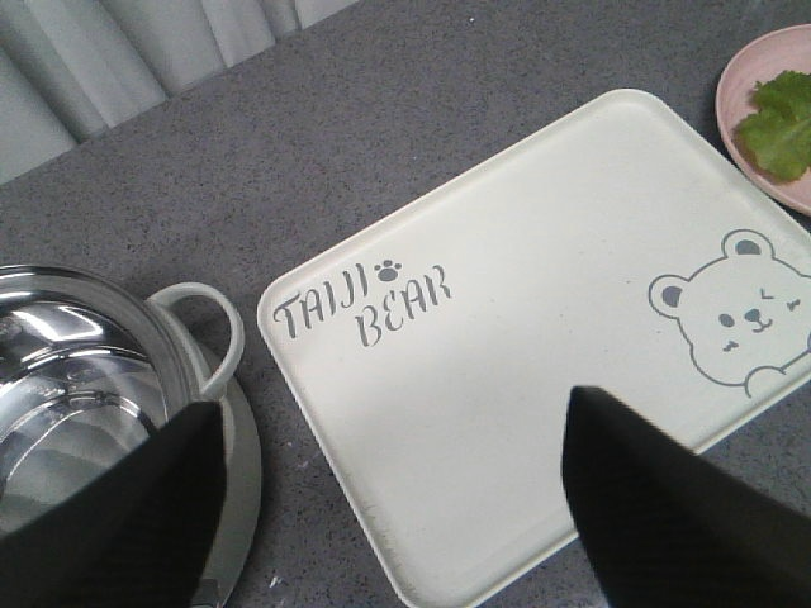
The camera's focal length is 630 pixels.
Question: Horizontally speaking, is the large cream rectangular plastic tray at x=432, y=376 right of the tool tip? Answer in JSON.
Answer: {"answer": true}

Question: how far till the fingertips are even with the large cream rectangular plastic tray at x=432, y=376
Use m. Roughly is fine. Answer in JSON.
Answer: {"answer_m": 0.29}

